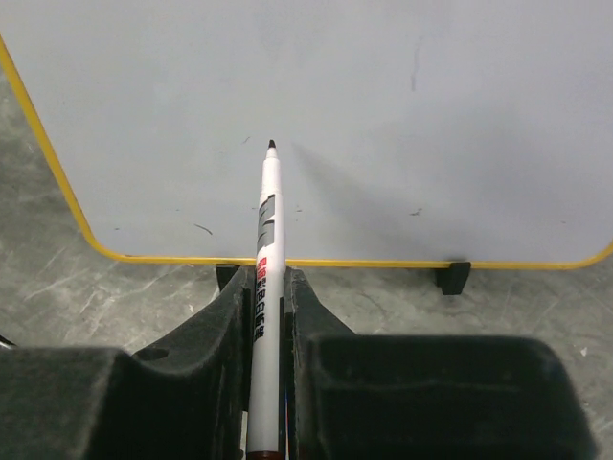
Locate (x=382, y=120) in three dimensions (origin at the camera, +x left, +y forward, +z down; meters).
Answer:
(-0.038, 0.210, -0.055)

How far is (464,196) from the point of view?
245mm

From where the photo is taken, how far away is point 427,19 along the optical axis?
177 millimetres

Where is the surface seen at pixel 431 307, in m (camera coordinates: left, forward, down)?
(-0.092, 0.312, 0.057)

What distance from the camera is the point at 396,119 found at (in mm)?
210

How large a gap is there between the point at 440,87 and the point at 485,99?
0.024 meters

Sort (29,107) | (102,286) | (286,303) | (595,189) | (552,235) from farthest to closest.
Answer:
(102,286) → (552,235) → (595,189) → (29,107) → (286,303)

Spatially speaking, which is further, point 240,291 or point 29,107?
point 29,107

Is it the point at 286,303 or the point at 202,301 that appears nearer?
the point at 286,303

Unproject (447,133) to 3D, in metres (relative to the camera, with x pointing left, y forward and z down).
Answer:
(-0.072, 0.216, -0.049)

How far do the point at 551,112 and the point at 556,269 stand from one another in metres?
0.162

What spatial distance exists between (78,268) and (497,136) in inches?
11.56

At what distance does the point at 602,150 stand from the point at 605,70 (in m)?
0.048

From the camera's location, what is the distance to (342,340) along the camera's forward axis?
0.116 ft

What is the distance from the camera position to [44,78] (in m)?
0.192

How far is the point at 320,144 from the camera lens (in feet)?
0.722

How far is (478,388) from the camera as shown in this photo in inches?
1.28

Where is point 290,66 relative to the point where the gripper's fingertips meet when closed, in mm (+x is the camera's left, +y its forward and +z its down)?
(-4, 42, -93)

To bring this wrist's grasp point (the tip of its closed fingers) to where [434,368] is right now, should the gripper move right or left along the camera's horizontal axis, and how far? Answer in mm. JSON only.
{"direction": "right", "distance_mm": 22}

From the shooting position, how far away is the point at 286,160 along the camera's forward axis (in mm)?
227

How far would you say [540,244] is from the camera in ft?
0.900

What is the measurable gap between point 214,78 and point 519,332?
0.912ft

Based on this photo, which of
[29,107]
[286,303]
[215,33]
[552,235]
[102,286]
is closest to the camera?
[286,303]

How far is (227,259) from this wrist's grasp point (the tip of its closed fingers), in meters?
0.141

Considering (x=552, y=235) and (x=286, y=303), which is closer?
(x=286, y=303)

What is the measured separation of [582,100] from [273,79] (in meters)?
0.149

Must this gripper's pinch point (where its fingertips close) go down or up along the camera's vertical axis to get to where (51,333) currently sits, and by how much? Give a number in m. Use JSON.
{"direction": "down", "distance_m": 0.059}
